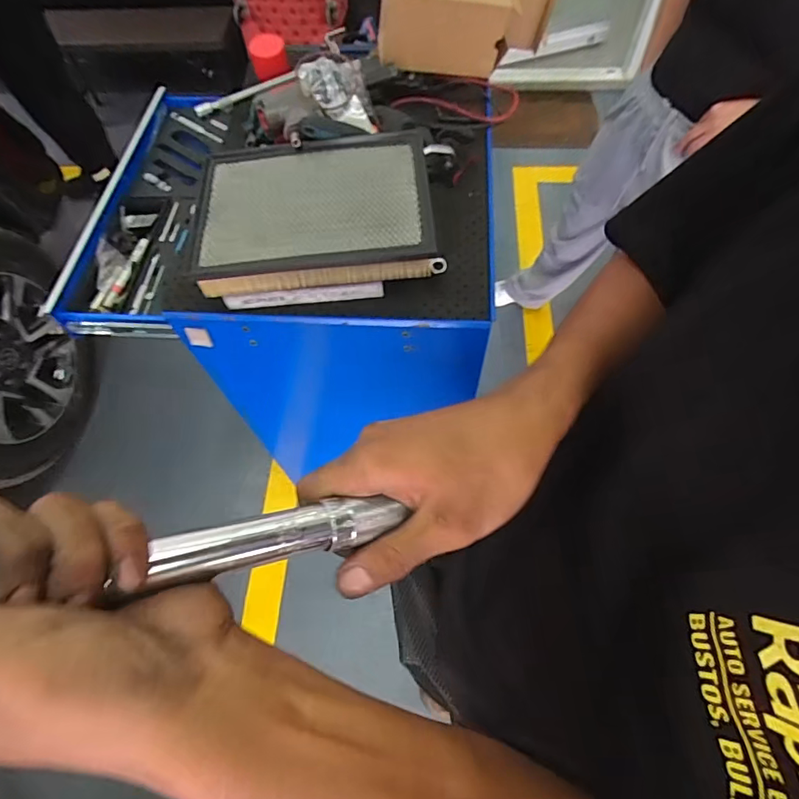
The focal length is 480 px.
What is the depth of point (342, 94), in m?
0.676
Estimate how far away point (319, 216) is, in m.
0.638
